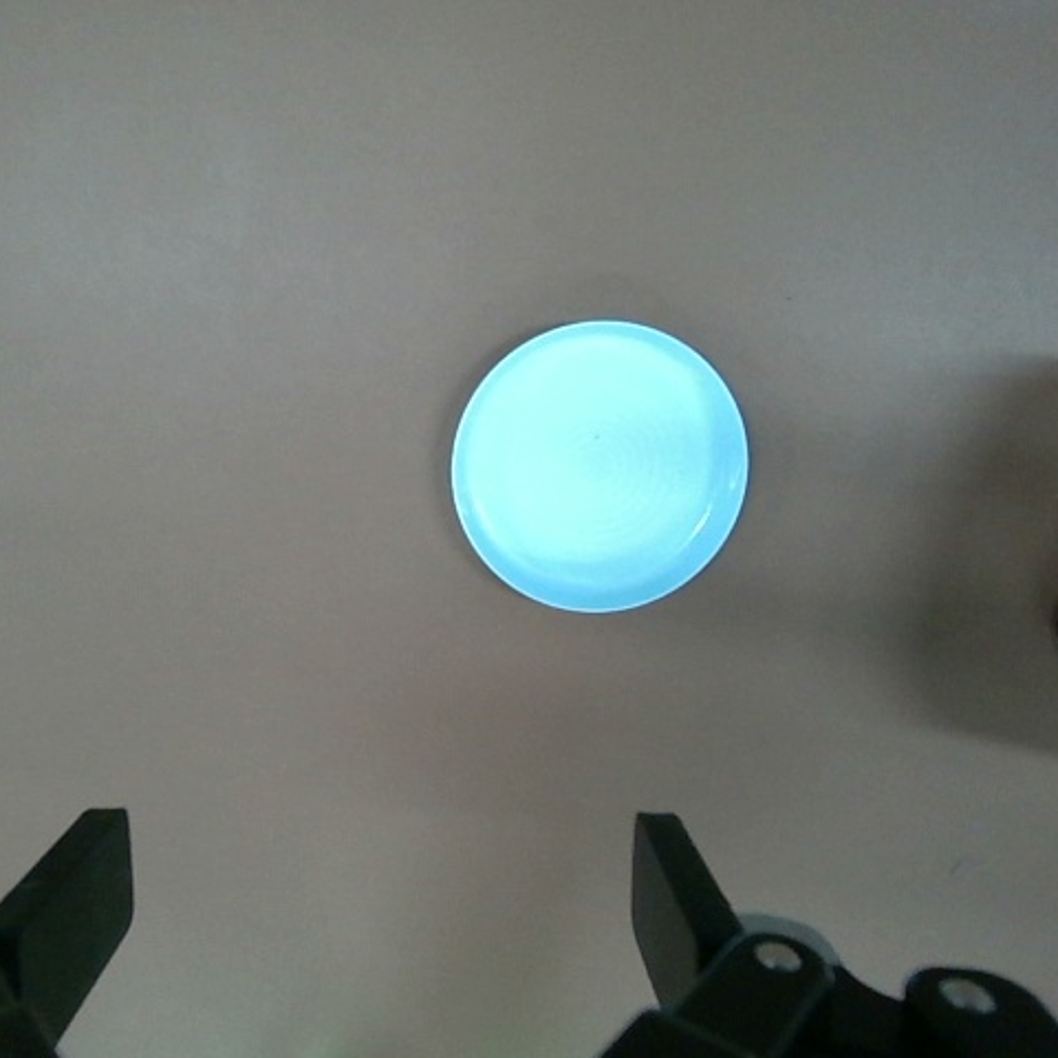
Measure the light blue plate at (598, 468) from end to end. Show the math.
Physical size ≈ 18.6 cm
Opposite edges: (450, 467), (748, 467)
Apparent size = 748 - 450 = 298 px
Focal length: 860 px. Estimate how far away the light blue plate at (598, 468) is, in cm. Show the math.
Distance = focal length × physical size / apparent size = 860 × 18.6 / 298 = 53.7 cm
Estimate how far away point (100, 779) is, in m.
0.62
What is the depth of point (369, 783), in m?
0.61
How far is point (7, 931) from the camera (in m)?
0.12
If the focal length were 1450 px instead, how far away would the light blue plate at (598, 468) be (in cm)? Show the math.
Distance = focal length × physical size / apparent size = 1450 × 18.6 / 298 = 90.5 cm
